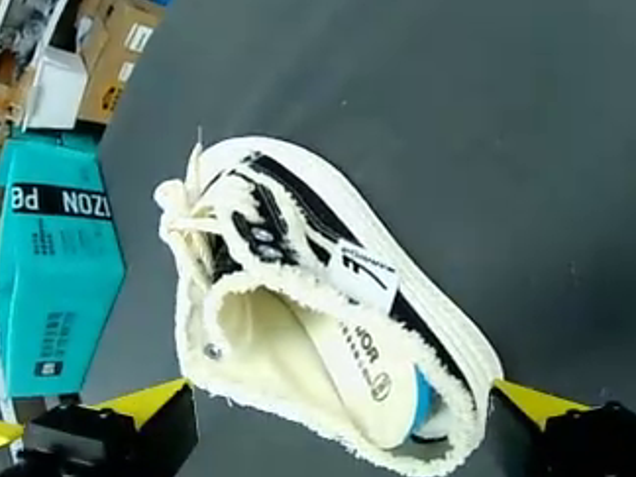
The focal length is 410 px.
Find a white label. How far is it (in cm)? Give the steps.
Location: (366, 277)
Endpoints: (329, 259), (394, 292)
Size in the image = √((394 − 329)² + (292 − 259)²) = 73 px
Physical size ≈ 3.4 cm
Distance from the camera = focal length × physical size ÷ size in the image = 410 × 3.4 ÷ 73 = 19.1 cm
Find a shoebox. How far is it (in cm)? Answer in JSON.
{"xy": [59, 260], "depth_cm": 40.5}
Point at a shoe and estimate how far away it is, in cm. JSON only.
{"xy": [313, 322], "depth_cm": 23.0}
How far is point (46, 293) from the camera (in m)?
0.404
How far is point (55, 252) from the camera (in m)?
0.406
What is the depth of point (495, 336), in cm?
19.7
